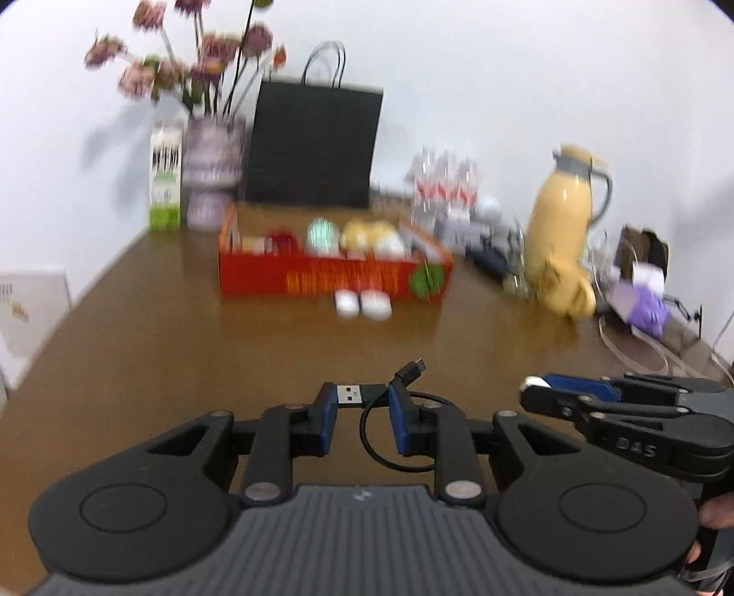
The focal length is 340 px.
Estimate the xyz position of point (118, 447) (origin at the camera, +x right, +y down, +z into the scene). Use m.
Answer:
(-0.195, 0.112, 0.202)

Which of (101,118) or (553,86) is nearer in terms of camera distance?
(101,118)

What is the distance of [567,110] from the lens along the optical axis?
30.43 inches

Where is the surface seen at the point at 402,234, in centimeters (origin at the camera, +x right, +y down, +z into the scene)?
(7.4, -14.2, 66.8)

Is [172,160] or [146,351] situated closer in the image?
[146,351]

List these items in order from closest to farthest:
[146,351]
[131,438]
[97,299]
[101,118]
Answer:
1. [131,438]
2. [146,351]
3. [97,299]
4. [101,118]

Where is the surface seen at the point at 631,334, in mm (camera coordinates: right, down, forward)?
(545, 57, 541)

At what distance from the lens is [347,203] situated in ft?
2.306

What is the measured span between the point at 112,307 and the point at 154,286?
0.078m

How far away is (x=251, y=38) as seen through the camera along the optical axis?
43.8 cm

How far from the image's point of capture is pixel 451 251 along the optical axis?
769mm

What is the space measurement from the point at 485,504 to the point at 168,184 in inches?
30.04

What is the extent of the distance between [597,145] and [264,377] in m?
1.178

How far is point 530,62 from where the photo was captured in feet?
2.250

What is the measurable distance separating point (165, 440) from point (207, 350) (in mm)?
281

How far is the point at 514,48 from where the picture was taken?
26.02 inches

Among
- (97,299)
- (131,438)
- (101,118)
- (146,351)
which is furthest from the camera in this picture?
(101,118)

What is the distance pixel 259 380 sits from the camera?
12.13 inches

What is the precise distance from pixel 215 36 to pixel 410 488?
653 mm

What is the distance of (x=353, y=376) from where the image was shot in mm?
338

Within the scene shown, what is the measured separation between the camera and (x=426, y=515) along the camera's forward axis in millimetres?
52

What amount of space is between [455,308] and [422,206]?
1.257ft

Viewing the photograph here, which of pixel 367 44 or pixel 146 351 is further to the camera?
pixel 367 44
